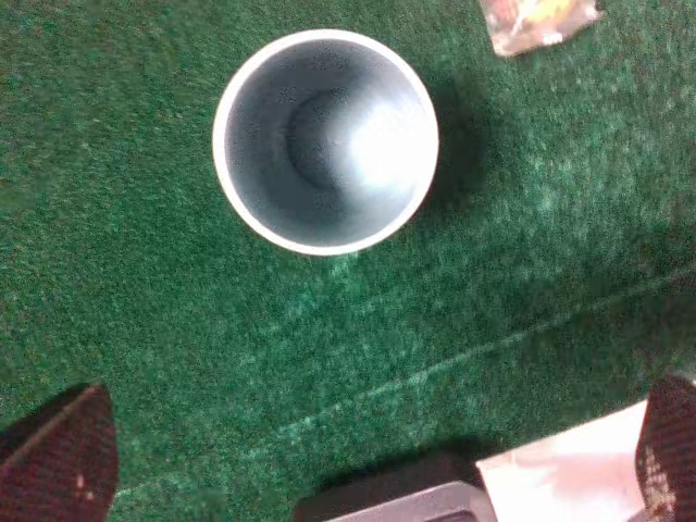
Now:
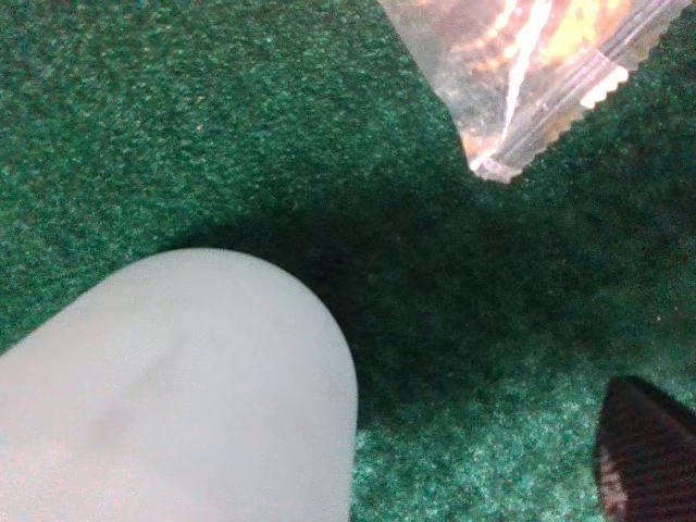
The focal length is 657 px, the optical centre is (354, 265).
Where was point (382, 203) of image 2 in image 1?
[437, 78]
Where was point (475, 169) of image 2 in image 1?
[495, 46]
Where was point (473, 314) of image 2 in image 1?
[464, 151]
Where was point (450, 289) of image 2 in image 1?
[456, 134]
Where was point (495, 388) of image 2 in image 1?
[463, 197]
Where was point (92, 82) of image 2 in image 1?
out of view
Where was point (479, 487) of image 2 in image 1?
[438, 256]
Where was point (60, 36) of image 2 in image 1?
out of view
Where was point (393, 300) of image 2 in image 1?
hidden
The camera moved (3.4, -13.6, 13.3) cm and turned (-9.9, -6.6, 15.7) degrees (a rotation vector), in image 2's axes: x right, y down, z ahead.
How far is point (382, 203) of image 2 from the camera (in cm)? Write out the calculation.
In image 1: (437, 78)
Lens distortion: small
With the camera's turn undone = (437, 78) rotated by (9.9, 6.6, -15.7) degrees = (448, -84)
Disparity in y = -84 − 203 = -287 px
Pixels from centre = -84 − 265 = -349 px
Depth = (focal length × move down − pixels from centre × move ahead) ÷ disparity = (657 × (-13.6) − (-349) × 13.3) ÷ (-287) = (-8935.2 − (-4641.7)) ÷ (-287) = -4293.5 ÷ (-287) = 15.0 cm
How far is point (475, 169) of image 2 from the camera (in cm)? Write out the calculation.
In image 1: (495, 46)
Lens distortion: small
With the camera's turn undone = (495, 46) rotated by (9.9, 6.6, -15.7) degrees = (502, -142)
Disparity in y = -142 − 169 = -311 px
Pixels from centre = -142 − 265 = -407 px
Depth = (focal length × move down − pixels from centre × move ahead) ÷ disparity = (657 × (-13.6) − (-407) × 13.3) ÷ (-311) = (-8935.2 − (-5413.1)) ÷ (-311) = -3522.1 ÷ (-311) = 11.3 cm
